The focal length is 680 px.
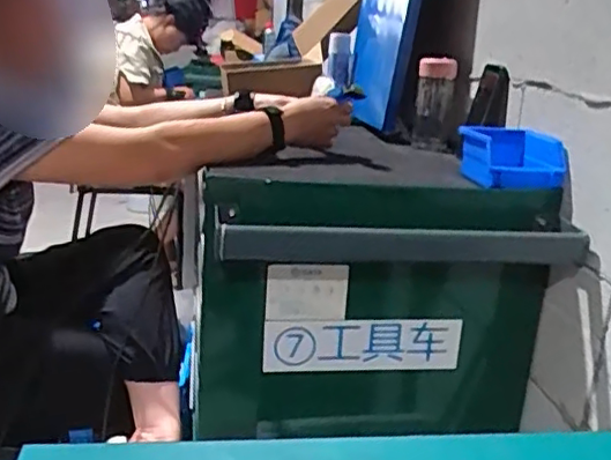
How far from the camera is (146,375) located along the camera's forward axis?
1157mm

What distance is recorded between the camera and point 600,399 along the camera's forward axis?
820mm

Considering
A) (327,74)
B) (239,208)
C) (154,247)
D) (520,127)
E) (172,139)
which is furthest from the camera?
(327,74)

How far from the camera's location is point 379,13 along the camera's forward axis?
150.6cm

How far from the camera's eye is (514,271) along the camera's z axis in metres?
0.898

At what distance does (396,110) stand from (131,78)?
166.6cm

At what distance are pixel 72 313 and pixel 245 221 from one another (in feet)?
1.751

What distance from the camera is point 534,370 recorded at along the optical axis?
96.9 cm

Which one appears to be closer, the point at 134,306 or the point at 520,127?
the point at 520,127

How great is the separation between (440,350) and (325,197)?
0.276 meters

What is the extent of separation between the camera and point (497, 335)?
953mm

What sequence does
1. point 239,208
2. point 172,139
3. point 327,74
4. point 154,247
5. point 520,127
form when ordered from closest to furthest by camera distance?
point 239,208, point 172,139, point 520,127, point 154,247, point 327,74

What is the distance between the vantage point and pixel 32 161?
0.864 meters

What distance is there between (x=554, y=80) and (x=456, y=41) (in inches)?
10.84

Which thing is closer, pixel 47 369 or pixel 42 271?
pixel 47 369

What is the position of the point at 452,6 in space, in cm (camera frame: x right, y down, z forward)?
(24.7, -37.6, 115.4)

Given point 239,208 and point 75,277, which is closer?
point 239,208

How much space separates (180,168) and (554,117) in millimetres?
515

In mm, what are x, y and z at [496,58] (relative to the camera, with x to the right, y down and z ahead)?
(303, -273, 1089)

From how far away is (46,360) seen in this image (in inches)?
43.12

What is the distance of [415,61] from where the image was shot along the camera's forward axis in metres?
1.195

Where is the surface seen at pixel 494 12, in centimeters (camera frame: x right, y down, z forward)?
(30.0, -34.5, 108.8)

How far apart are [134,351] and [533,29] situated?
80.7cm
